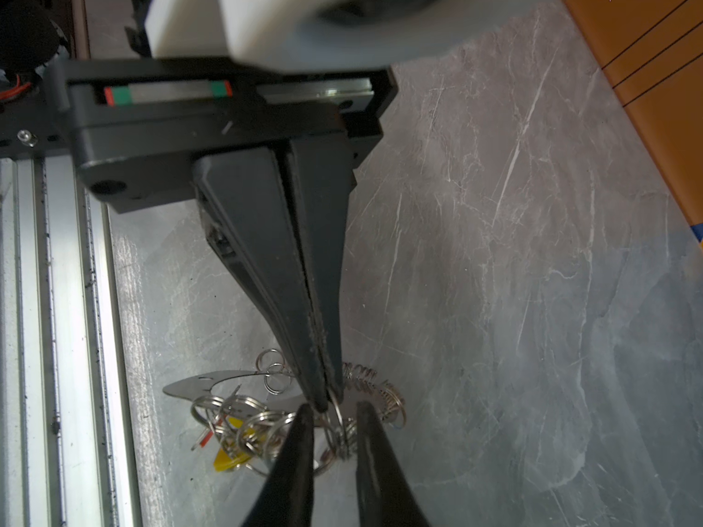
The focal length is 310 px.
Q: Would the aluminium rail at 60,309 appear on the left or right if this photo were shown mirrored?
A: Right
Q: Moving the aluminium rail at 60,309 which way, right or left, would make it more off-centre in the picture?
A: Left
Q: Pulling the flat metal plate at 199,385 to centre it in the picture: is the trailing edge its left or right side?
A: Left
Q: If the flat metal plate at 199,385 were slid sideways to the farther side edge of the photo, which edge would it reach, left or right?
A: Right
